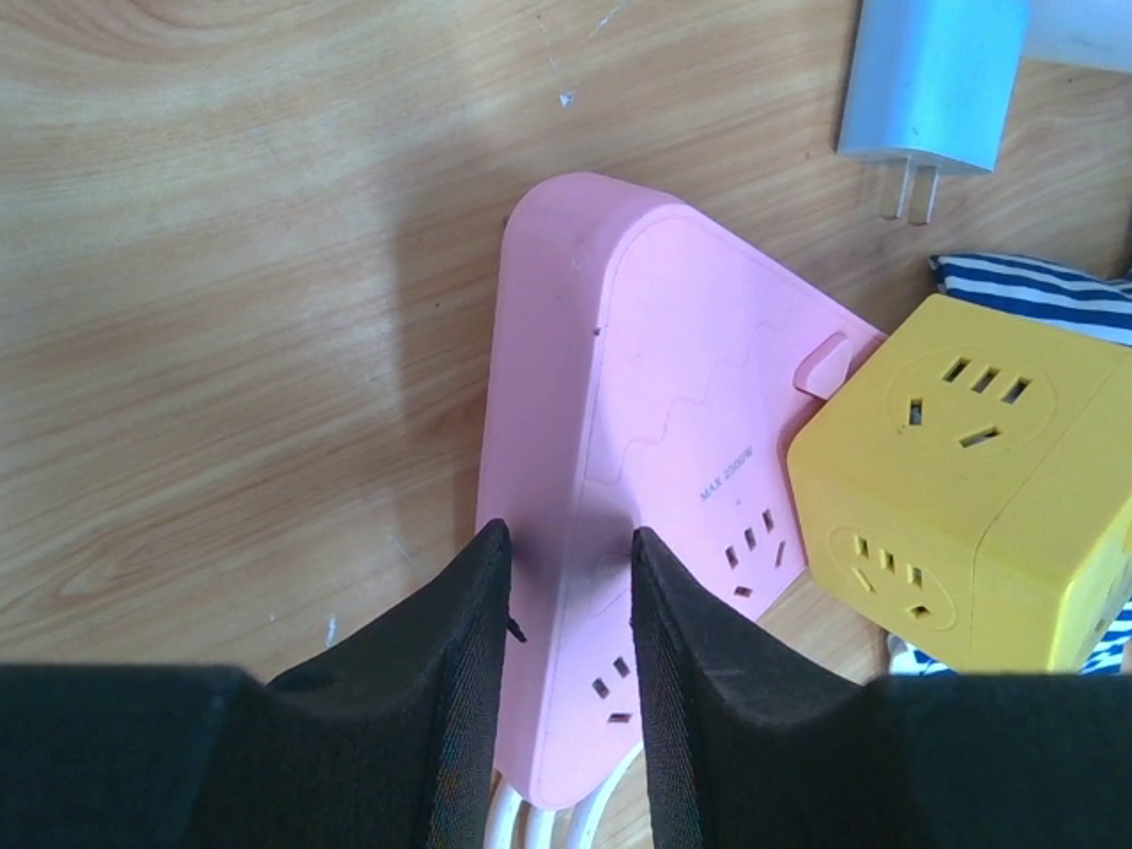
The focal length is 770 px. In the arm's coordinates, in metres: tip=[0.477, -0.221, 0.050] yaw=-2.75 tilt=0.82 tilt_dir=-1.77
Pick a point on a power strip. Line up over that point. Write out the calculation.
Power strip: pixel (676, 352)
Spot straight below the gripper: (568, 527)
Error right in the picture ~ 0.013 m
Error up in the picture ~ 0.035 m
Picture right, in the arm's axes = (cos(yaw), sin(yaw)) = (cos(-2.75), sin(-2.75)) = (-0.924, -0.382)
Picture up, in the arm's axes = (-sin(yaw), cos(yaw)) = (0.382, -0.924)
Move = error right * picture right + error up * picture up = 0.013 * (-0.924, -0.382) + 0.035 * (0.382, -0.924) = (0.001, -0.037) m
Goal = tip + move = (0.477, -0.221) + (0.001, -0.037) = (0.478, -0.258) m
Length of the move = sqrt(0.001**2 + (-0.037)**2) = 0.037 m
Lined up to begin with (within 0.02 m)? 0.037 >= 0.02, so no
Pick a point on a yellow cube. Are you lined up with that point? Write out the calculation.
Yellow cube: pixel (993, 458)
Spot straight below the gripper: (568, 527)
Error right in the picture ~ 0.069 m
Error up in the picture ~ 0.016 m
Picture right, in the arm's axes = (cos(yaw), sin(yaw)) = (cos(-2.75), sin(-2.75)) = (-0.924, -0.382)
Picture up, in the arm's axes = (-sin(yaw), cos(yaw)) = (0.382, -0.924)
Move = error right * picture right + error up * picture up = 0.069 * (-0.924, -0.382) + 0.016 * (0.382, -0.924) = (-0.058, -0.041) m
Goal = tip + move = (0.477, -0.221) + (-0.058, -0.041) = (0.419, -0.262) m
Length of the move = sqrt((-0.058)**2 + (-0.041)**2) = 0.071 m
Lined up (within 0.02 m)? 0.071 >= 0.02, so no
